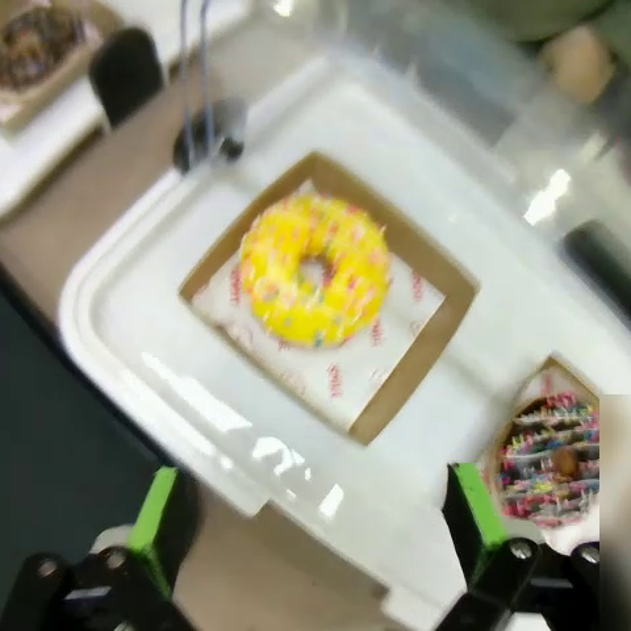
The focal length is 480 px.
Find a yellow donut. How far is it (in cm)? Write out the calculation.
Pixel: (308, 314)
Edge pixels: (310, 346), (319, 196)
Span in pixels = √((319 − 310)² + (346 − 196)²) = 150 px
Real span ≈ 9.2 cm
Depth = focal length × real span ÷ span in pixels = 480 × 9.2 ÷ 150 = 29.4 cm
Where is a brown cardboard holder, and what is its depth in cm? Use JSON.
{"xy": [327, 176], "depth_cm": 30.4}
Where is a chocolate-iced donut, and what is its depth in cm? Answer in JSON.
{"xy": [33, 45], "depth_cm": 27.6}
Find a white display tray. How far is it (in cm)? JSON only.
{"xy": [366, 500], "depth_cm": 29.2}
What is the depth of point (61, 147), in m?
0.27
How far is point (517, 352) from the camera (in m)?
0.33
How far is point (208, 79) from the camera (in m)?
0.33
